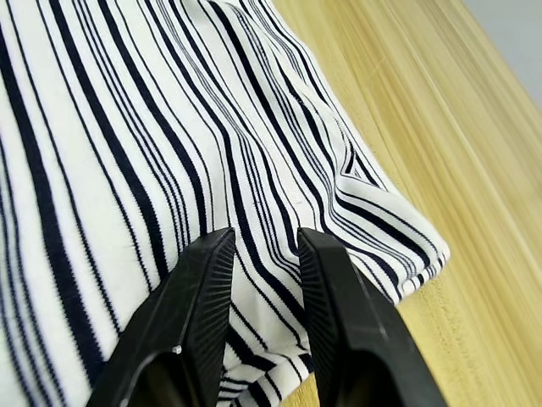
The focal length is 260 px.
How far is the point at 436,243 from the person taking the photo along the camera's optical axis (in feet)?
0.475

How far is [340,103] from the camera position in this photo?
185mm

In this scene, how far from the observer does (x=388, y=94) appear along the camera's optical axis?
0.751ft

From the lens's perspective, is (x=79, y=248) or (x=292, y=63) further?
(x=292, y=63)

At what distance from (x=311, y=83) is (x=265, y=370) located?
6.78 inches

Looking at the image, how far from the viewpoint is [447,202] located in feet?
0.659

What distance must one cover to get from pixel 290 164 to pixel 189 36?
0.094 m

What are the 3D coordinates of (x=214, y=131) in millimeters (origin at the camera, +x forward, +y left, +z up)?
(124, 27, 42)

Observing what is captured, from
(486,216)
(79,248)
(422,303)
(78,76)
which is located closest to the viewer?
(79,248)

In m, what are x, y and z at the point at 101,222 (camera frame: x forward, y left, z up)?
(0.085, 0.056, -0.002)

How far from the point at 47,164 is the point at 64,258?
0.034 meters

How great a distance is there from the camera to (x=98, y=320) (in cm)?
7.3

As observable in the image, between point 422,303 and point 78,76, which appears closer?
point 78,76

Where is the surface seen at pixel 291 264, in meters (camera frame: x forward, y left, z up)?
(0.112, -0.009, -0.020)

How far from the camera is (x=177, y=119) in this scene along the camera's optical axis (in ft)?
0.388

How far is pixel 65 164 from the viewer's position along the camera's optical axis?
3.47 inches

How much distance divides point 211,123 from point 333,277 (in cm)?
9.8

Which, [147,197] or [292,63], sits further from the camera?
[292,63]

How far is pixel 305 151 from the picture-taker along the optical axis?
0.145 metres

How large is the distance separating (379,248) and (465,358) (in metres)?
0.078

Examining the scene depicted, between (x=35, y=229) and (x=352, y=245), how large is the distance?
0.124 metres

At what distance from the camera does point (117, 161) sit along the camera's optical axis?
97 millimetres

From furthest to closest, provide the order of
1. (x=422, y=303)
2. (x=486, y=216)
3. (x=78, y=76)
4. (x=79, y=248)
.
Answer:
(x=486, y=216) → (x=422, y=303) → (x=78, y=76) → (x=79, y=248)
